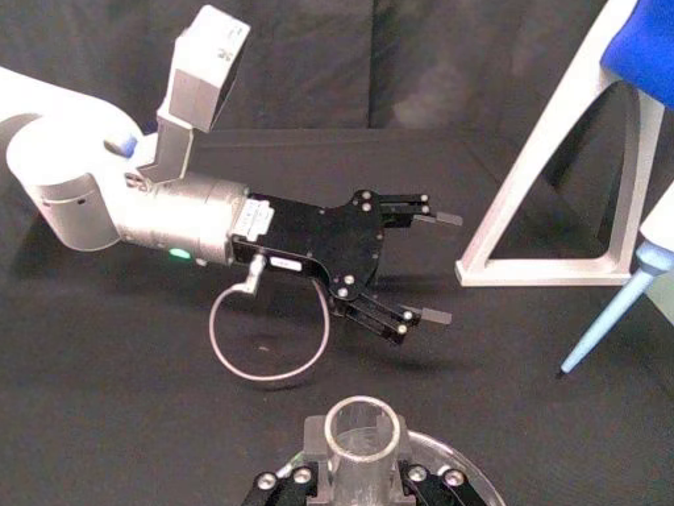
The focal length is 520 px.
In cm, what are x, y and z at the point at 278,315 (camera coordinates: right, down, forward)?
(-5.0, 5.4, 44.2)

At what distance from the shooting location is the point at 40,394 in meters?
0.364

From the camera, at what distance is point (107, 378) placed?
37.9 centimetres

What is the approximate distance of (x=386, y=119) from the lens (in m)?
0.772

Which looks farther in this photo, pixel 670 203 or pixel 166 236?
pixel 166 236

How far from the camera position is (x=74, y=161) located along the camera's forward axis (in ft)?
1.049

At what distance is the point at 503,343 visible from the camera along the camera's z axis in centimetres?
43.6

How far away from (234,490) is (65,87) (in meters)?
0.613

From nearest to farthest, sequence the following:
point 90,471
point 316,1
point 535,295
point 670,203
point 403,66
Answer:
point 670,203, point 90,471, point 535,295, point 316,1, point 403,66

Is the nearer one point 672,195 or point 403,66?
point 672,195

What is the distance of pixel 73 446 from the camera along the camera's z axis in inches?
13.11

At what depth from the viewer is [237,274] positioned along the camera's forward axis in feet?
1.587

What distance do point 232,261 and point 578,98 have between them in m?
0.275

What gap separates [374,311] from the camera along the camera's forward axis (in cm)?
33.2

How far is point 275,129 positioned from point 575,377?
20.39 inches

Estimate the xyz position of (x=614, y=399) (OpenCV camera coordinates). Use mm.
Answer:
(210, 112, 396)

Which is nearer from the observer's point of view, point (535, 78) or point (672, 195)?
point (672, 195)

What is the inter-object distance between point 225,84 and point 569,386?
0.336 m

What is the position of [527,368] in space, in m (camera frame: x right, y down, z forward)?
(0.152, 0.092, 0.417)

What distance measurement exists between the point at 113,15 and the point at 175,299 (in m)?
0.415

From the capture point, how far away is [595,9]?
0.687 m

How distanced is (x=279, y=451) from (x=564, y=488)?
18.8 cm

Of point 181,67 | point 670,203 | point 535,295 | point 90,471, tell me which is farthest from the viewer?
point 535,295
